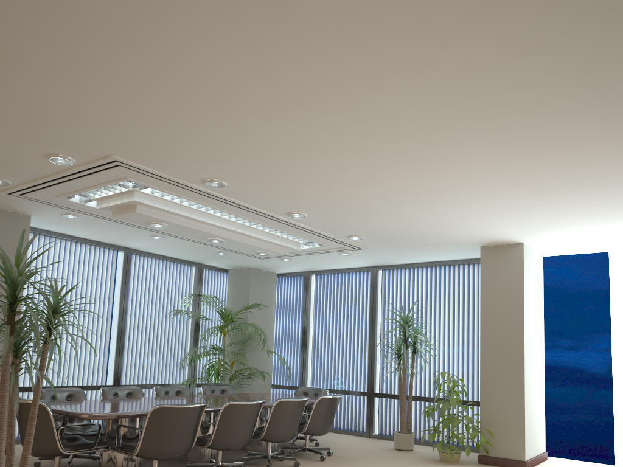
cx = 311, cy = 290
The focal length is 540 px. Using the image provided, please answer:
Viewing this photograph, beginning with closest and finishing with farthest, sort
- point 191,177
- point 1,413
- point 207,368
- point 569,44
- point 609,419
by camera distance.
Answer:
1. point 569,44
2. point 1,413
3. point 191,177
4. point 207,368
5. point 609,419

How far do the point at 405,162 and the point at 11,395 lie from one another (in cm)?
340

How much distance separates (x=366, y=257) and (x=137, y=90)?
5839mm

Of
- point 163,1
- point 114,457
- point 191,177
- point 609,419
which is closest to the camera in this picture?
point 163,1

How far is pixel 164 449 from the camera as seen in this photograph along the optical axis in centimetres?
511

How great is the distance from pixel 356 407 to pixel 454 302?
2.61 m

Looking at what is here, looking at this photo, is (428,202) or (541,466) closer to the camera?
(428,202)

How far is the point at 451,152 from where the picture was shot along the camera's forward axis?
4.32m

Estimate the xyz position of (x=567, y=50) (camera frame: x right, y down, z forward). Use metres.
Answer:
(1.37, -1.28, 2.87)

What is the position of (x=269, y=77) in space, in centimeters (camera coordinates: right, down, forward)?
(-25, -130, 328)

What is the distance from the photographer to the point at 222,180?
208 inches

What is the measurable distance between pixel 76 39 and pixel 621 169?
424cm

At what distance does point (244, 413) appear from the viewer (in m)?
5.79

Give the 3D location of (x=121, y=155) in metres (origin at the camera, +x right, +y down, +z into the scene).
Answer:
(-1.66, -1.18, 4.70)

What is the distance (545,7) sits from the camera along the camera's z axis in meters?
2.53

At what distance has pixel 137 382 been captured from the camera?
30.1ft

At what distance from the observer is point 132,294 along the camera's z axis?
9.16 m

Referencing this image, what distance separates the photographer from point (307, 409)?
7.83 m

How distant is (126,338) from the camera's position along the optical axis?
8.99 metres

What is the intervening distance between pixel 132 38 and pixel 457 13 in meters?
1.71

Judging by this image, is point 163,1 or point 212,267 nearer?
point 163,1

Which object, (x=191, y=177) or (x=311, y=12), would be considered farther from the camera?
(x=191, y=177)

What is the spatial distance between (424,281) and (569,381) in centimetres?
2572
